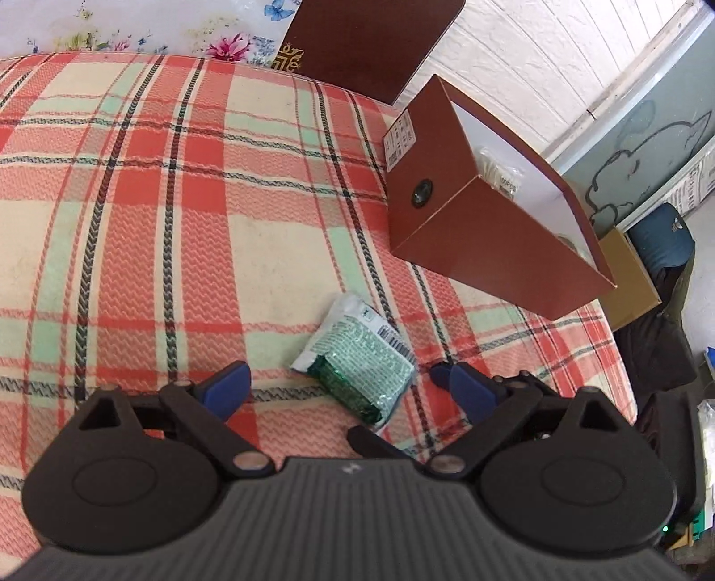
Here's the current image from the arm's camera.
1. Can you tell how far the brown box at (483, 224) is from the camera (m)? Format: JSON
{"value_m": 0.231}
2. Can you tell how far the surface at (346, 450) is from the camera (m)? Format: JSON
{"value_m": 0.167}
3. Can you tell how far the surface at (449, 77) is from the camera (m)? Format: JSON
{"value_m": 0.457}
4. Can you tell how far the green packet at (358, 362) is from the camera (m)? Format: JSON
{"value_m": 0.173}
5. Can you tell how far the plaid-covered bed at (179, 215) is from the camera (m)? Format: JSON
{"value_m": 0.189}
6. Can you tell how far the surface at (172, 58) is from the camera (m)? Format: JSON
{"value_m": 0.267}
